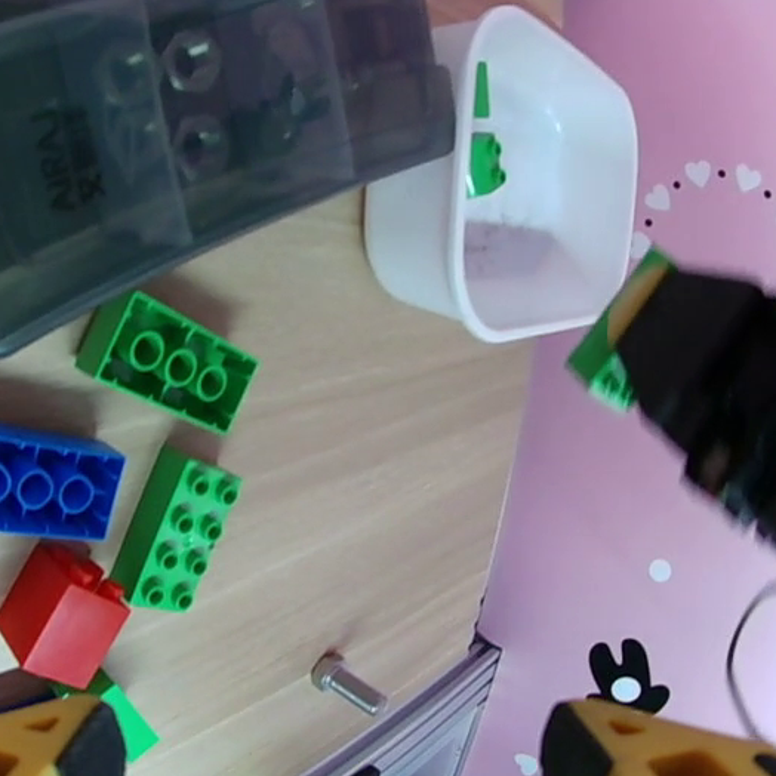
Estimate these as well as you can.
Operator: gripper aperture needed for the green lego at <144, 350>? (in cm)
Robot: roughly 3.2 cm
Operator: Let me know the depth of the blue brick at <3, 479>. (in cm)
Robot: roughly 17.6 cm
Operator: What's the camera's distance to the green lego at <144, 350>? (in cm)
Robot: roughly 20.8 cm
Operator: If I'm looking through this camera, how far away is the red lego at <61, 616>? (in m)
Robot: roughly 0.193 m
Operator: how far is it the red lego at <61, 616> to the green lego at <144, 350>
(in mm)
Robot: roughly 97 mm
